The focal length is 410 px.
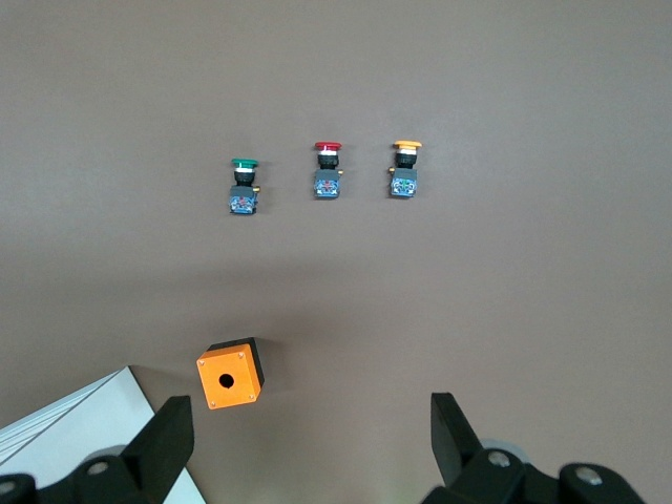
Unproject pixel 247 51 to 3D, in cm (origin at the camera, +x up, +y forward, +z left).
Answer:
(29.2, 58.5, 13.2)

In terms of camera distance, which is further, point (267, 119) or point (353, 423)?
point (353, 423)

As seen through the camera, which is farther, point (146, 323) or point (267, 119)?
point (146, 323)

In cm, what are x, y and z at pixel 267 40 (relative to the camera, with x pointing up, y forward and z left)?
(30.7, 58.2, 10.3)

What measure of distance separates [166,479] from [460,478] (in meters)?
0.089

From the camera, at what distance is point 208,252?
0.627 meters

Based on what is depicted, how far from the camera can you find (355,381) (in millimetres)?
648

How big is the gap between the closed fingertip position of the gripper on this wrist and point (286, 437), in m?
0.561

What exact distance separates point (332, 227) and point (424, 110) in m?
0.217

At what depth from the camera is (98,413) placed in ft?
1.778

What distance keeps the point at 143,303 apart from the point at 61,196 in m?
0.206

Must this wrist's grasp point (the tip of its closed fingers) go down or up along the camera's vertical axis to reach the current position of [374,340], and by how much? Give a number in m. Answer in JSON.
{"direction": "down", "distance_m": 0.077}

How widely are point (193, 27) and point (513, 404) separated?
0.753 metres

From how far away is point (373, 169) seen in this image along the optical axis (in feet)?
1.980

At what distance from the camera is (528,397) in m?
0.643

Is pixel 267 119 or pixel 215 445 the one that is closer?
pixel 267 119

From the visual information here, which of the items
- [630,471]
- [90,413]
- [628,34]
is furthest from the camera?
[630,471]

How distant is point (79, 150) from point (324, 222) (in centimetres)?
38.8

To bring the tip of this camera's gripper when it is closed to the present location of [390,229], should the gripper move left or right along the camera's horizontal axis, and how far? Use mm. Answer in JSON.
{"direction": "right", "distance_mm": 88}

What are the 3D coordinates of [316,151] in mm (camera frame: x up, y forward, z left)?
(151, 602, 33)

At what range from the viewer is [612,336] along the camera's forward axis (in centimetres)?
62.6

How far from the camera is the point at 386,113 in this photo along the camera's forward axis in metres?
0.592

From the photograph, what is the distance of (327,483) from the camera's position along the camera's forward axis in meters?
0.673

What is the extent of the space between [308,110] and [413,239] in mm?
246

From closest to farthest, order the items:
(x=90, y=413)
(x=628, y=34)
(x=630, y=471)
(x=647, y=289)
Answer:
(x=90, y=413) < (x=628, y=34) < (x=647, y=289) < (x=630, y=471)

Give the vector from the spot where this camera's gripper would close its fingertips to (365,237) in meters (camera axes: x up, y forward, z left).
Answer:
(0.084, 0.453, -0.052)

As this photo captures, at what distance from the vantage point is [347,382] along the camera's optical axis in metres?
0.648
